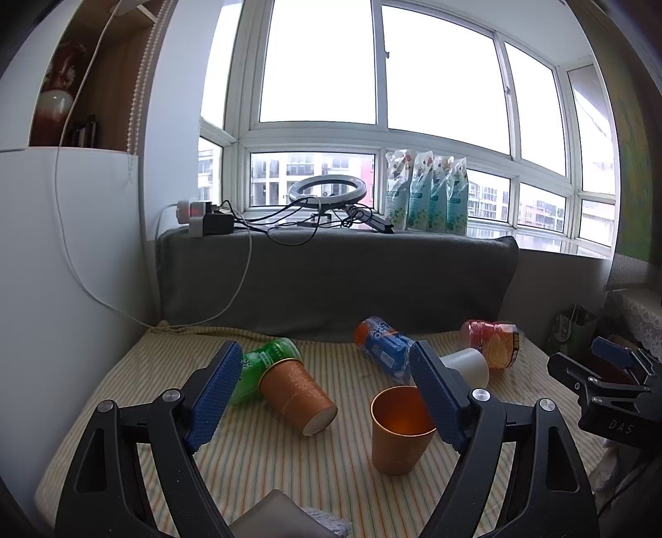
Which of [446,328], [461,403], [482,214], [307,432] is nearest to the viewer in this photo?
[461,403]

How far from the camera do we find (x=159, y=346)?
405mm

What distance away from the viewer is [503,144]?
3.802ft

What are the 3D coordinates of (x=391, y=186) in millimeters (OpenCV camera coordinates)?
(181, -247, 667)

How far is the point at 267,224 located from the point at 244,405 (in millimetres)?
368

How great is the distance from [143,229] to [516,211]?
5.873 ft

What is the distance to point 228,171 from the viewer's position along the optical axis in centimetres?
110.0

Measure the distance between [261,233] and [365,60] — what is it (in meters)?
1.236

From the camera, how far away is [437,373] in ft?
0.278

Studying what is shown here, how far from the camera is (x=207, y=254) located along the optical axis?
0.478 metres

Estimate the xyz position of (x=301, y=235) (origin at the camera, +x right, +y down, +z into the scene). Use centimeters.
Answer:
(-4.8, -7.6, 47.8)

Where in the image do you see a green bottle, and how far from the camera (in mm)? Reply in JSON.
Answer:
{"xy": [265, 364], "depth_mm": 319}

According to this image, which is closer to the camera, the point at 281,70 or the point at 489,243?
the point at 489,243

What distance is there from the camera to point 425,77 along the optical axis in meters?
1.039

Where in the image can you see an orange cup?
(394, 431)

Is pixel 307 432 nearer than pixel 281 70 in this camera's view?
Yes

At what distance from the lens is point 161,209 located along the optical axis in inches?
20.72

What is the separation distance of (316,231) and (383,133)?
943mm

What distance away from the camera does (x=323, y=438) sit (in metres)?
0.261
